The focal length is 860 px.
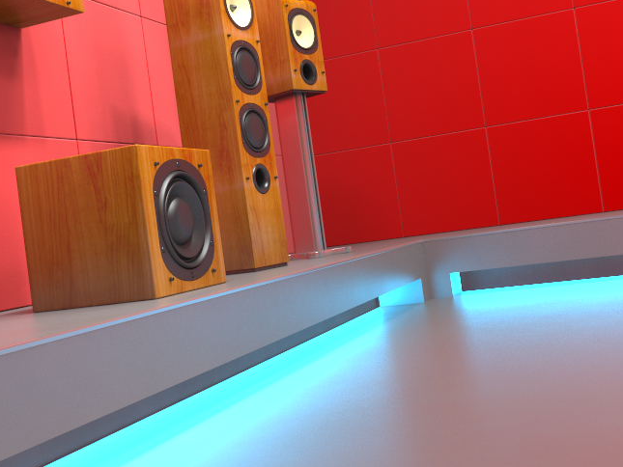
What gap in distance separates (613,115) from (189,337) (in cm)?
298

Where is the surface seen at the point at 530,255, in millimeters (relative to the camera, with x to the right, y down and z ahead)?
(885, 87, 3455)

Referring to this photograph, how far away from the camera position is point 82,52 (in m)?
2.86

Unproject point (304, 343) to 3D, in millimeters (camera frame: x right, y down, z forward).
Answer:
(-21, 353, 2754)

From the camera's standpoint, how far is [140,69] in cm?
319

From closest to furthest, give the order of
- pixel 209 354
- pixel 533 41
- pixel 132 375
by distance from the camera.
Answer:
1. pixel 132 375
2. pixel 209 354
3. pixel 533 41

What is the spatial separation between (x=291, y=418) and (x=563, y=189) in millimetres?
2836

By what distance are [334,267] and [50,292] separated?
861 millimetres

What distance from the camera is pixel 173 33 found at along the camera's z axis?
111 inches

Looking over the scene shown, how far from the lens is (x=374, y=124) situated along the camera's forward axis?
4487 mm

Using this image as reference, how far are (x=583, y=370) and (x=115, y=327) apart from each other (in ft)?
3.09

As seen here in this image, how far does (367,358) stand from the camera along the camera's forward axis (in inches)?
90.4

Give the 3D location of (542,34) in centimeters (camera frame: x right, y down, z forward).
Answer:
(113, -98, 416)

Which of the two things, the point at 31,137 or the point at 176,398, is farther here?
the point at 31,137

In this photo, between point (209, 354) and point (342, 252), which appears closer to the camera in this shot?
point (209, 354)

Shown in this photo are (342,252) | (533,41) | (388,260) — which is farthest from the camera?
(533,41)

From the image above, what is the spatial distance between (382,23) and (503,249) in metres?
1.56

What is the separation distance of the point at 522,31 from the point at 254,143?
199 centimetres

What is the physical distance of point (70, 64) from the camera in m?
2.79

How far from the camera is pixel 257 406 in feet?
6.09

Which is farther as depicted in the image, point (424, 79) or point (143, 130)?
point (424, 79)

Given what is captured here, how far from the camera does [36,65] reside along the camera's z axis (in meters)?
2.63

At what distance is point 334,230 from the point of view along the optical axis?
4600 millimetres
